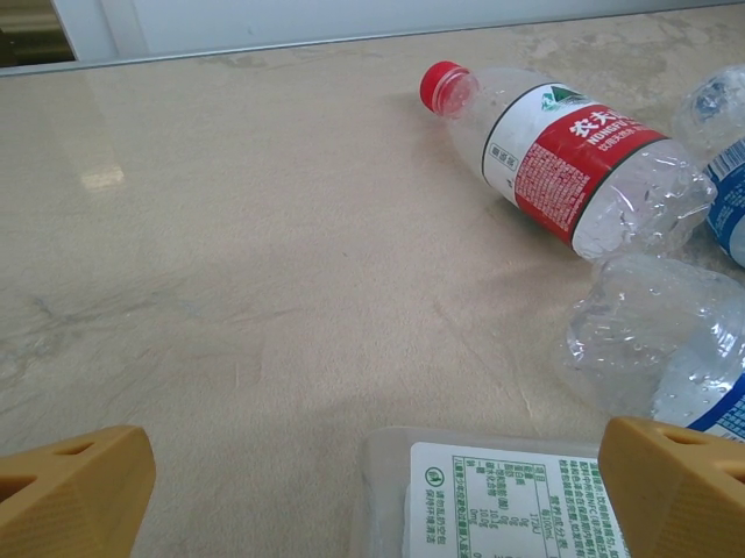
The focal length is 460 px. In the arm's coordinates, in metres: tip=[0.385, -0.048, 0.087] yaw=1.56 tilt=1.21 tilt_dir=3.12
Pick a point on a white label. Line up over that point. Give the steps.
White label: pixel (550, 101)
Where the gripper would land: (366, 491)
Gap right in the image: about 0.085 m
Gap up in the image: about 0.169 m
Image right, in the arm's axes = (cos(yaw), sin(yaw)) = (cos(1.56), sin(1.56)) = (0.011, 1.000)
Image up, in the arm's axes = (-sin(yaw), cos(yaw)) = (-1.000, 0.011)
Move = gap right * image right + gap up * image up = 0.085 * (0.011, 1.000) + 0.169 * (-1.000, 0.011) = (-0.168, 0.087) m
Target = tip + move = (0.385, -0.048) + (-0.168, 0.087) = (0.217, 0.039) m
Distance to move = sqrt((-0.168)^2 + 0.087^2) = 0.189 m
Lined up already (within 0.02 m)? 0.189 >= 0.02, so no
